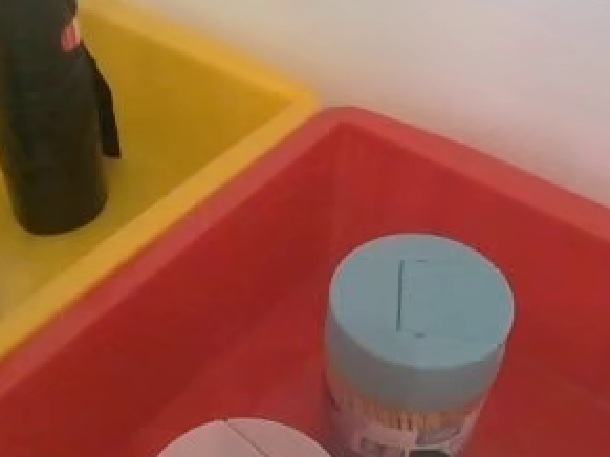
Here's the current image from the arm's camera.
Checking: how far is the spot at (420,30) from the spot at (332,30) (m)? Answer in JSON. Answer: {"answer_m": 0.040}
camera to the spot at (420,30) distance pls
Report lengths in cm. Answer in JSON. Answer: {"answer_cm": 32.0}
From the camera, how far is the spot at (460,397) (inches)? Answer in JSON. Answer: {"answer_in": 8.7}
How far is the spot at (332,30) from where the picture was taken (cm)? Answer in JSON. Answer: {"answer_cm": 34.4}
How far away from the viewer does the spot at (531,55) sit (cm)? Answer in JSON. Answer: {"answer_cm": 29.9}
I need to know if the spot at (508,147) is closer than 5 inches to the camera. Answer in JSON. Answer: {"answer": false}
